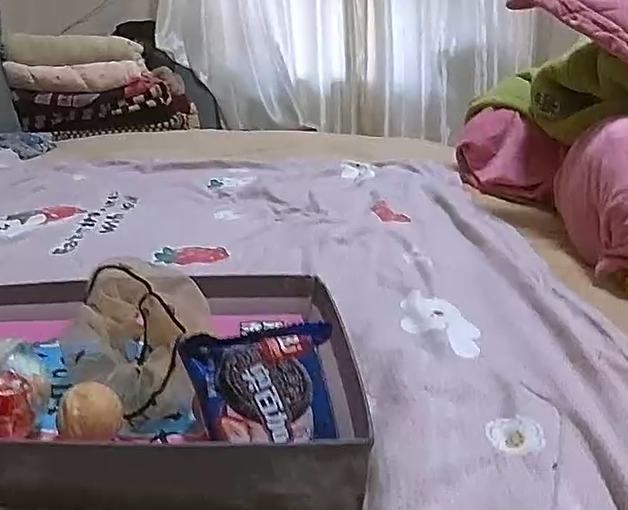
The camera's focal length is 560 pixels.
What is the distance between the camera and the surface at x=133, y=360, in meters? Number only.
0.276
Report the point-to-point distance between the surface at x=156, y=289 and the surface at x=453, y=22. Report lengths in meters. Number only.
2.948
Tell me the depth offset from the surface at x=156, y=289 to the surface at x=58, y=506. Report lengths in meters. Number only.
-0.110
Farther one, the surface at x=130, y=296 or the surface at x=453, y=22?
surface at x=453, y=22
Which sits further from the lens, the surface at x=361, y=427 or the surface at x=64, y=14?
surface at x=64, y=14
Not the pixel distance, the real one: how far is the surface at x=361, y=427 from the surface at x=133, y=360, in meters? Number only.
0.125
